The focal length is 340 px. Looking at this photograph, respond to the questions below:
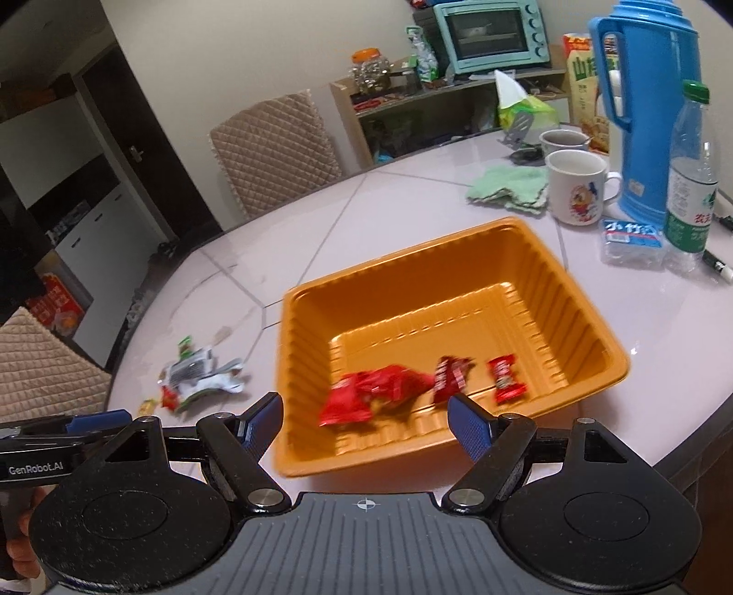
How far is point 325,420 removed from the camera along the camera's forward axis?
0.30m

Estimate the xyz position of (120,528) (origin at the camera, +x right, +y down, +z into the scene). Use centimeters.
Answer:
(-4.2, 3.6, 3.8)

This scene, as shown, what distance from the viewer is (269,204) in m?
1.29

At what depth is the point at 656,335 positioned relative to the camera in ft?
0.84

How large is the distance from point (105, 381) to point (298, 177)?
1035 mm

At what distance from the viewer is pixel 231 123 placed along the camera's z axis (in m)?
1.08

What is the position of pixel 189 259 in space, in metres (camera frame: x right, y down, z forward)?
(-0.418, -0.135, 0.728)

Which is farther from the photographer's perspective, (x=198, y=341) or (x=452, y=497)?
(x=198, y=341)

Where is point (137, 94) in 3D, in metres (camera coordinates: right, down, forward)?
(-1.999, -1.943, 2.015)

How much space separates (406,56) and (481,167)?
3.293ft

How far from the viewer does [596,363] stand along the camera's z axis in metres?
0.22

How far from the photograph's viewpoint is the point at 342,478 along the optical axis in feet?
0.92

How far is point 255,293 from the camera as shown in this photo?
524 mm

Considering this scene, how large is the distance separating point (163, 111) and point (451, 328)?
1.55 m

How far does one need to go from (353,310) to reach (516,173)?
35.7cm

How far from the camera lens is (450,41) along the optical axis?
35.64 inches

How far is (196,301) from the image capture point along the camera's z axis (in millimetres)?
577

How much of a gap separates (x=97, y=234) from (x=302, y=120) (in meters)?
2.08

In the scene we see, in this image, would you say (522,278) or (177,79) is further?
(177,79)

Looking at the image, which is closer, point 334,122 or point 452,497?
point 452,497

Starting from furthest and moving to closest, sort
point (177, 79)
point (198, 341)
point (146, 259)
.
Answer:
point (146, 259) > point (177, 79) > point (198, 341)

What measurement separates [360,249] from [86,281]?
2.38 meters

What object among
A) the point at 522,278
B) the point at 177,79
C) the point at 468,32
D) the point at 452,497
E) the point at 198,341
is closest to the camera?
the point at 452,497
